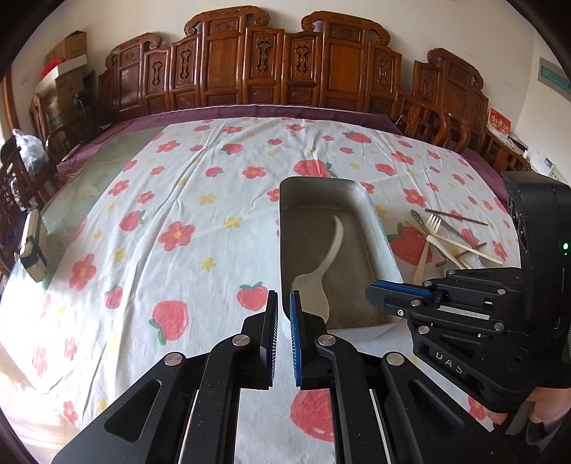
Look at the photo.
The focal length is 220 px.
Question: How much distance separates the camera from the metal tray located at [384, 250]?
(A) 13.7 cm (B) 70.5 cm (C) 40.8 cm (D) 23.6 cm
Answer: (D)

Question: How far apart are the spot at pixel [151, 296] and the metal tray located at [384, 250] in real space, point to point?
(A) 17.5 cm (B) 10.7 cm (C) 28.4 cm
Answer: (C)

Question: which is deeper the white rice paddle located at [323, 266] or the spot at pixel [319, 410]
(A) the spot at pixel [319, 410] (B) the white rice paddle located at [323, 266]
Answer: (B)

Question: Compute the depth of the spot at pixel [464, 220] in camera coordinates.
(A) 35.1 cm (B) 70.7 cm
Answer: (A)

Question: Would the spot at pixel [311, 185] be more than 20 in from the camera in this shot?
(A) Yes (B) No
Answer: (B)

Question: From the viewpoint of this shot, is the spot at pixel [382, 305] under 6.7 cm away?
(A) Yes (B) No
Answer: (B)

